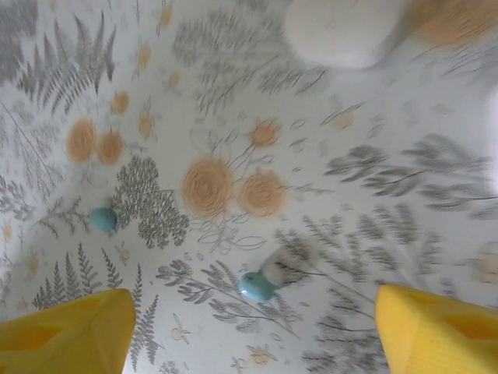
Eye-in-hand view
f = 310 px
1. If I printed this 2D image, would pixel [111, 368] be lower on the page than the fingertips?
yes
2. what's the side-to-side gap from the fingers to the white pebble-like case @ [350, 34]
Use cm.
right 4.8
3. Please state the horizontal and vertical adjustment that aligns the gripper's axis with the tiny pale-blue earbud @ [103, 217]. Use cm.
left 11.7 and down 5.2
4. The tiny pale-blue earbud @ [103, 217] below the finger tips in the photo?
no
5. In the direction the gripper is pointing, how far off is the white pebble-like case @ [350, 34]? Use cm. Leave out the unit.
9.6
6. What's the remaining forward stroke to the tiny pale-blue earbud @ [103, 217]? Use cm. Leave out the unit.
13.8
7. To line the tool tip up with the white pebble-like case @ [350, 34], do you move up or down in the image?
up
